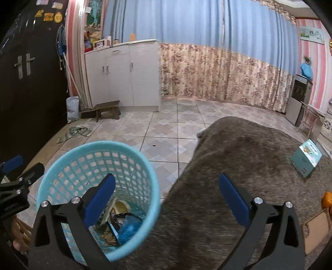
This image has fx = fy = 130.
What depth would a depth sensor at the camera report for the basket located at 99,144?
Options: 57.3 cm | 39.0 cm | 26.6 cm
Answer: 26.6 cm
the depth at the surface at 263,99?
Options: 375.5 cm | 729.9 cm | 99.4 cm | 193.2 cm
Answer: 193.2 cm
Camera-to-surface at 79,62 range?
Options: 373.6 cm | 210.2 cm | 118.2 cm
Answer: 118.2 cm
how far away is the surface at 154,242 from the basket located at 99,144
Options: 46.4 cm | 23.3 cm | 92.3 cm
Answer: 23.3 cm
how far between the surface at 101,51 and the surface at 263,99
Options: 285.8 cm | 142.2 cm
Answer: 285.8 cm
